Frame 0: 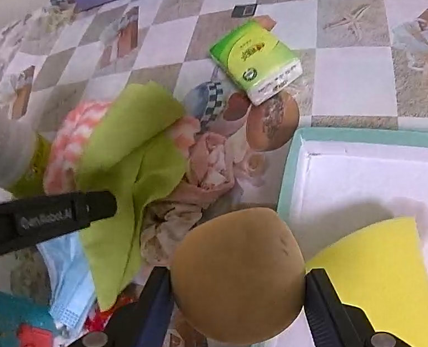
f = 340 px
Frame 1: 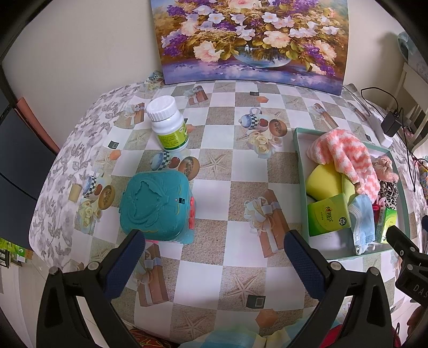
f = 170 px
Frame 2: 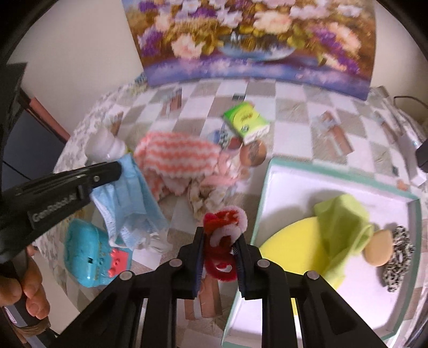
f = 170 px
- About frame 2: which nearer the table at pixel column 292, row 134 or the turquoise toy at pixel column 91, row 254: The turquoise toy
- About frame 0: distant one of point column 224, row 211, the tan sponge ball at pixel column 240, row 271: Point column 224, row 211
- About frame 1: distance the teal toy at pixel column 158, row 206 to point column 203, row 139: 19.6 cm
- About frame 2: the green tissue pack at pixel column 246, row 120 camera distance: 22.9 cm
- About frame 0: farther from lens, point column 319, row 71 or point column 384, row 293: Point column 319, row 71
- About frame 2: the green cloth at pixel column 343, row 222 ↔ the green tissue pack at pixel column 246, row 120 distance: 18.8 cm
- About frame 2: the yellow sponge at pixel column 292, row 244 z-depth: 14.5 cm
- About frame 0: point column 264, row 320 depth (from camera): 10.5 cm
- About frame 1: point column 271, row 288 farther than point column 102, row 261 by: 11.7 cm
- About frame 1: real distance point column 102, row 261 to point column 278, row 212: 23.1 cm
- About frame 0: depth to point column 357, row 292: 14.5 cm
